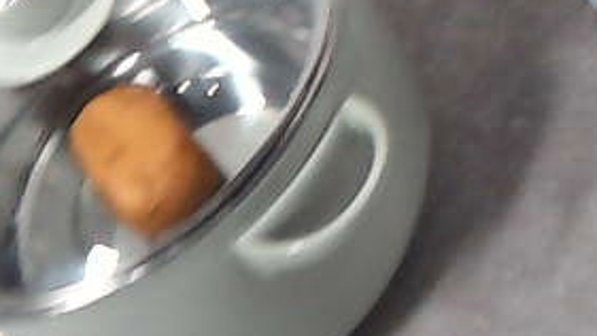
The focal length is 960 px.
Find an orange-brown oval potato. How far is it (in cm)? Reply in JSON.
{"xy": [134, 143], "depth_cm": 43.0}
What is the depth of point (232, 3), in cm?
48.1
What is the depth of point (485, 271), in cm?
44.2
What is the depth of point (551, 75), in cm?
48.6
